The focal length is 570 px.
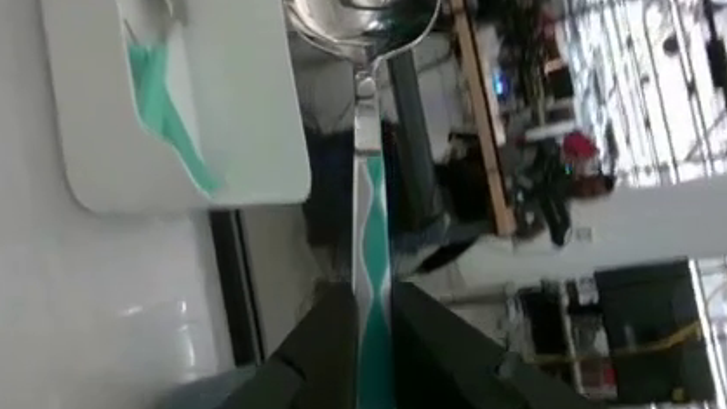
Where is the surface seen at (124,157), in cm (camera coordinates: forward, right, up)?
(26.7, -11.7, 2.3)

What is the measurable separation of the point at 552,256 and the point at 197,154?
3.563 meters

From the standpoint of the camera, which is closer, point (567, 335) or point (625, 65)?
point (567, 335)

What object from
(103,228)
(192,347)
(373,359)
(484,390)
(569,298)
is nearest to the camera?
(484,390)

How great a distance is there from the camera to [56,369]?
0.255 meters

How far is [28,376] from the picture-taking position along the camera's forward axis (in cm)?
24.1

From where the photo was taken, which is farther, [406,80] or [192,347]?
[406,80]

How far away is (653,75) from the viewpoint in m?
3.584

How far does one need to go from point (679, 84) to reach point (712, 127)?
31.7 centimetres

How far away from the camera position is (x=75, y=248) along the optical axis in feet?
0.918

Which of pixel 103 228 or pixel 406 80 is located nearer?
pixel 103 228

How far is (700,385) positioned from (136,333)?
2.660 m

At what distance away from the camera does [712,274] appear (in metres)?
3.441

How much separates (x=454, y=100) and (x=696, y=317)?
1.456m

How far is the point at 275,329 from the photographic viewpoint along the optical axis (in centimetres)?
43.1

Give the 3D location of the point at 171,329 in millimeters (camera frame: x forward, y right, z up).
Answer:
(339, -119, -77)

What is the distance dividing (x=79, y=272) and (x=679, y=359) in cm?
267.3

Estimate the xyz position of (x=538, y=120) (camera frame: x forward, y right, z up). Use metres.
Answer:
(2.954, 0.876, 0.423)

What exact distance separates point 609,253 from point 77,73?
12.193 ft

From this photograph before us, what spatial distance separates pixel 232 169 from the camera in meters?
0.379

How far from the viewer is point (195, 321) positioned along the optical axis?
1.194 feet

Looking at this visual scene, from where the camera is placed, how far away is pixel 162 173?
0.262 m

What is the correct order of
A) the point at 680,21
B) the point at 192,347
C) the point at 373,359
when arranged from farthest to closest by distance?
the point at 680,21, the point at 192,347, the point at 373,359
